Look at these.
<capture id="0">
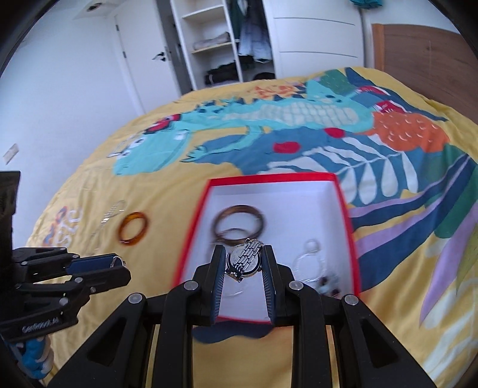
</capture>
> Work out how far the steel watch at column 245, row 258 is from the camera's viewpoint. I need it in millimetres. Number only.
120
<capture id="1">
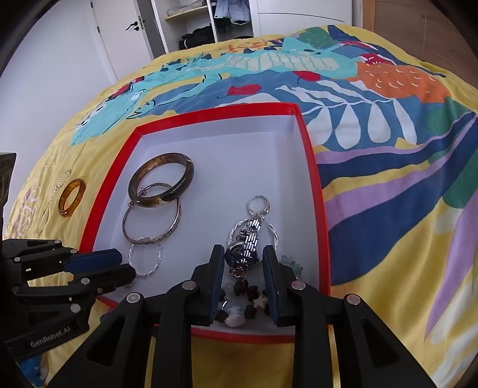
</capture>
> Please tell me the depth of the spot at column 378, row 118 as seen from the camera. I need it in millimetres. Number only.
191
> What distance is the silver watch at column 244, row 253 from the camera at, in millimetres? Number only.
128
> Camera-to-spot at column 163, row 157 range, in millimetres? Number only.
199
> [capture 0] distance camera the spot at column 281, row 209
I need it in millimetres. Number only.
277
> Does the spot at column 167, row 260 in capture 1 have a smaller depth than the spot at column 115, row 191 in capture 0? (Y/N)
Y.
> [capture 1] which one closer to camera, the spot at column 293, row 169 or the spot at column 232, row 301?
spot at column 232, row 301
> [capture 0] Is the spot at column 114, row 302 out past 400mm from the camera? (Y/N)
N.
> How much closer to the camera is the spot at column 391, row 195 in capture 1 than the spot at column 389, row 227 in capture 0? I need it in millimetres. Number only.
73
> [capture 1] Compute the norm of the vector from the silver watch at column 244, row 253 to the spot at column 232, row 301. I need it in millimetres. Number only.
35
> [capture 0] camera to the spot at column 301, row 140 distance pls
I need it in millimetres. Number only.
397
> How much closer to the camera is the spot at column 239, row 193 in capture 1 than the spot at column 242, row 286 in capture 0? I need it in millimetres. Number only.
44
